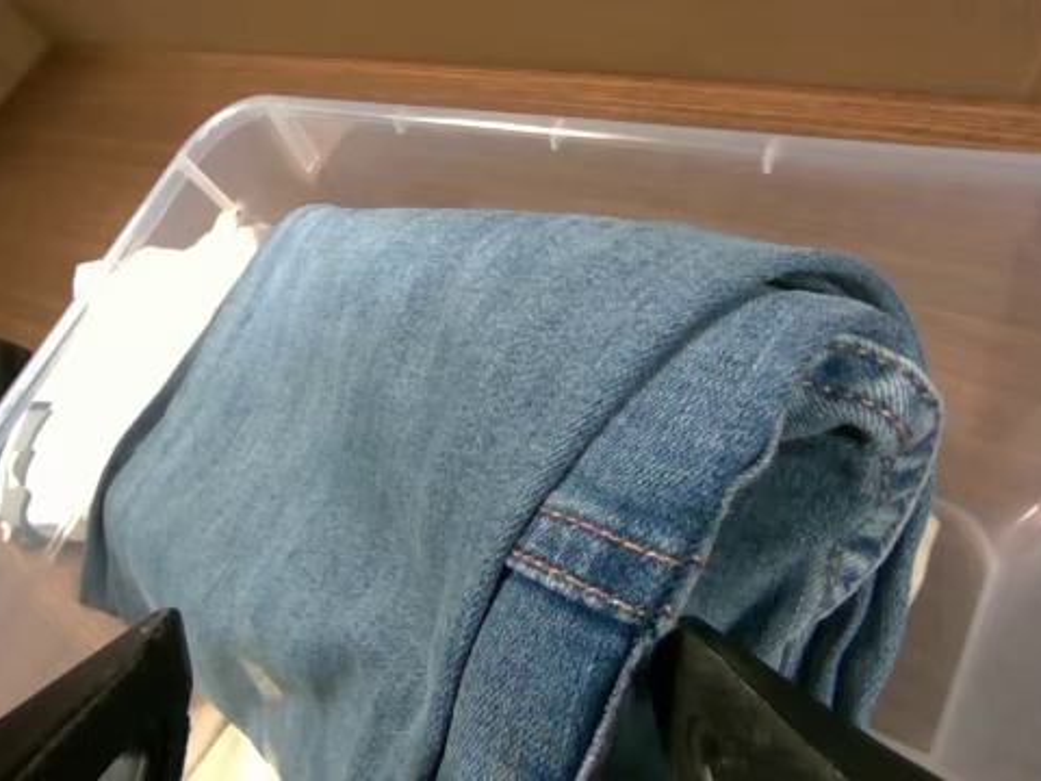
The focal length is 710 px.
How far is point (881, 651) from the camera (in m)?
0.123
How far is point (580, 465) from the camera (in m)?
0.091
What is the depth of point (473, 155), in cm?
18.9
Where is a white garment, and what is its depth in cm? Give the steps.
Pixel: (157, 296)
Opposite edges: (6, 528), (172, 250)
Span in the image = √((172 - 6)² + (528 - 250)²) = 324 px
Physical span ≈ 10.4 cm
Depth = focal length × physical span / span in the image = 710 × 10.4 / 324 = 22.8 cm
